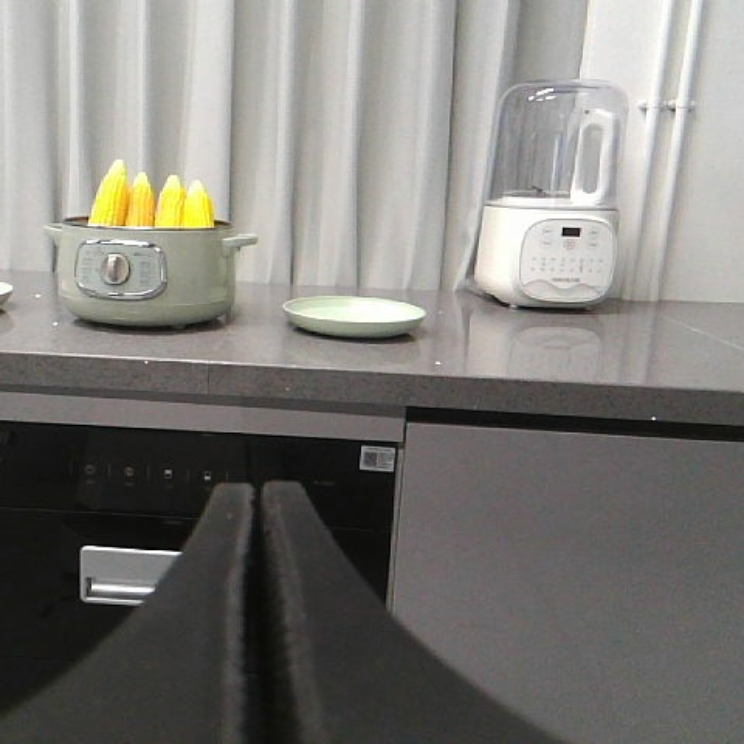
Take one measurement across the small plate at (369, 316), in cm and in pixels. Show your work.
True size ~ 17.8 cm
Opposite edges: (289, 316), (423, 316)
Size in the image = 423 - 289 = 134 px
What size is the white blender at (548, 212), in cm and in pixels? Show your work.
True size ~ 35.9 cm
Opposite edges: (542, 306), (558, 82)
Size in the image = sqrt((558 - 542)**2 + (306 - 82)**2) = 225 px
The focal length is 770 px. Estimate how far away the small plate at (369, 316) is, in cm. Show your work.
Depth = focal length * true size / size in the image = 770 * 17.8 / 134 = 102.3 cm
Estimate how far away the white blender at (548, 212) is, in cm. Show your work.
Depth = focal length * true size / size in the image = 770 * 35.9 / 225 = 122.9 cm
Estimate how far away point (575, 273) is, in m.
1.233
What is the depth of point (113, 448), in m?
0.918
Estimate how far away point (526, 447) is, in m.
0.874
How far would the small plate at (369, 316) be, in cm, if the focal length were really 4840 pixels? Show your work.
Depth = focal length * true size / size in the image = 4840 * 17.8 / 134 = 642.9 cm
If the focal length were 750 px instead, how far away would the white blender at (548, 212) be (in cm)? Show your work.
Depth = focal length * true size / size in the image = 750 * 35.9 / 225 = 119.7 cm
